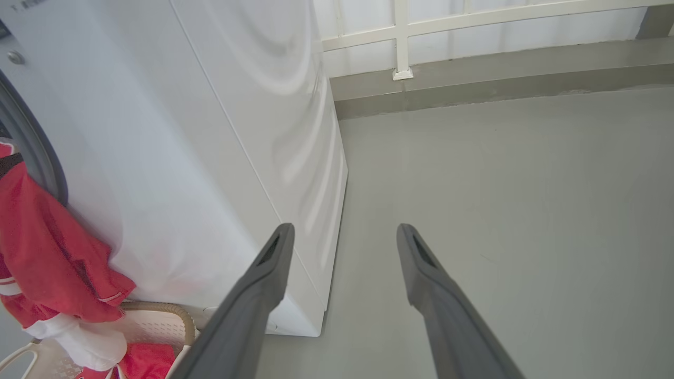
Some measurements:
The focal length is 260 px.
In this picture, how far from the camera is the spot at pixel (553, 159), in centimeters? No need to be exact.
62 centimeters
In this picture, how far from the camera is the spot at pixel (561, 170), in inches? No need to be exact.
23 inches
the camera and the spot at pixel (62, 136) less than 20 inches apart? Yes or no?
yes
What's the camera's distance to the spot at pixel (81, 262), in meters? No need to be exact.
0.28 meters
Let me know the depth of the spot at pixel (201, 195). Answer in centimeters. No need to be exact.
19 centimeters
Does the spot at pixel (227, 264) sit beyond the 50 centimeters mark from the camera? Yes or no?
no
